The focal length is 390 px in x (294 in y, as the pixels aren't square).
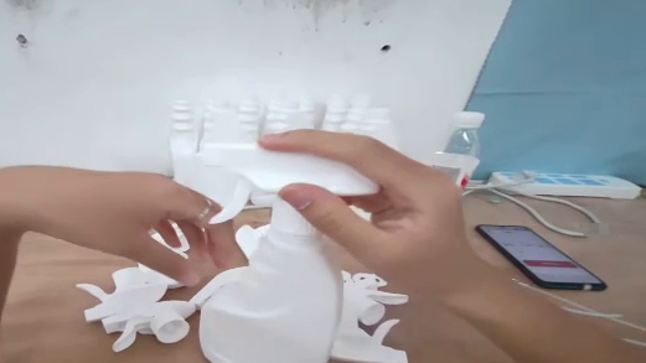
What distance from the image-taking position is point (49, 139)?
2.040 feet

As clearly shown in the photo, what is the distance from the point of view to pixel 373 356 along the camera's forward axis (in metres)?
0.337

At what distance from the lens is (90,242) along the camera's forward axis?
0.177 m

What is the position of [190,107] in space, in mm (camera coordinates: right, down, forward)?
(-208, -154, 602)

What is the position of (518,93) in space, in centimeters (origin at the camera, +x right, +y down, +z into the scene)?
(31.3, -19.2, 78.8)

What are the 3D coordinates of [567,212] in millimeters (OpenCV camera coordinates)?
(379, 72, 748)

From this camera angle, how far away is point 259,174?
19.2 centimetres

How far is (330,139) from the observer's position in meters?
0.183

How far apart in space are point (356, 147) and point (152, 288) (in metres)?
0.315

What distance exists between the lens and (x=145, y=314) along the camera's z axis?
1.087ft

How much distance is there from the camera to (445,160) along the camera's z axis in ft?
1.789

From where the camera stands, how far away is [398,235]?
0.189 metres

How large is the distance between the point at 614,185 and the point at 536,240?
35.0 cm

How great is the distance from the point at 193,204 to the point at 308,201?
0.073 meters

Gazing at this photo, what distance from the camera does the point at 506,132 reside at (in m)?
0.838
